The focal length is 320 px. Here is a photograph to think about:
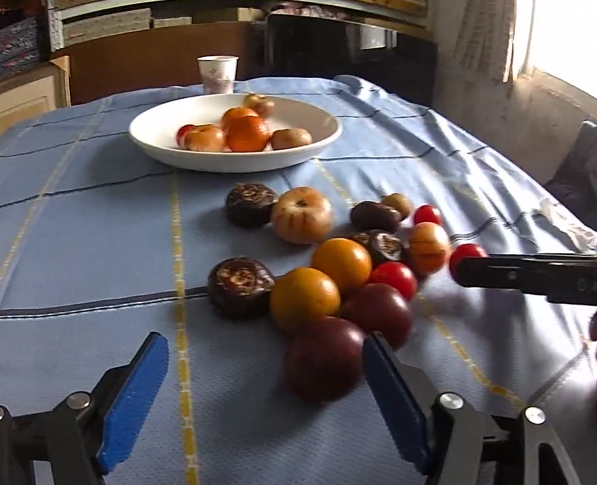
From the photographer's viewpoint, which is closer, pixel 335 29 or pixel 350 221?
pixel 350 221

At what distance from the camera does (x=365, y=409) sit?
138mm

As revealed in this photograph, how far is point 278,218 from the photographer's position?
225mm

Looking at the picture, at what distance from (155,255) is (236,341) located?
95 mm

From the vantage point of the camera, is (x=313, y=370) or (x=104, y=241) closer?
(x=313, y=370)

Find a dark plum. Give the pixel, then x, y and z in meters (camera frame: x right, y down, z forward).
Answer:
[323, 357], at (0.011, 0.048, 0.129)

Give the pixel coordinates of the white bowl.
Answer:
[165,148]

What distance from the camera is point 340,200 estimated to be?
0.297m

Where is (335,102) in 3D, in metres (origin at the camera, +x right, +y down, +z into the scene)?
(0.079, -0.284, 0.600)

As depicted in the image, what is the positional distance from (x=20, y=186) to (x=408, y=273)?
418 millimetres

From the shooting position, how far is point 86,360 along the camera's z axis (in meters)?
0.140

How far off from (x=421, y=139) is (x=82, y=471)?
508mm

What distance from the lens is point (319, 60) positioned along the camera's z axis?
1268 millimetres

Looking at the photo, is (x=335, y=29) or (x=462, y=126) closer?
(x=335, y=29)

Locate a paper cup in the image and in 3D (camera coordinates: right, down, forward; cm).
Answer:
[216,73], at (-14.1, -31.2, 51.0)

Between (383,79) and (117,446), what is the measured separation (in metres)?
1.690

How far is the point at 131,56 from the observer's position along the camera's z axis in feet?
3.379

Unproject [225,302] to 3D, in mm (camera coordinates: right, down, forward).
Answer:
(-41, 33, 172)

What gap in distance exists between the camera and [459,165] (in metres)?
0.405

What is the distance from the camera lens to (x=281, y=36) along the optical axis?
115.5cm
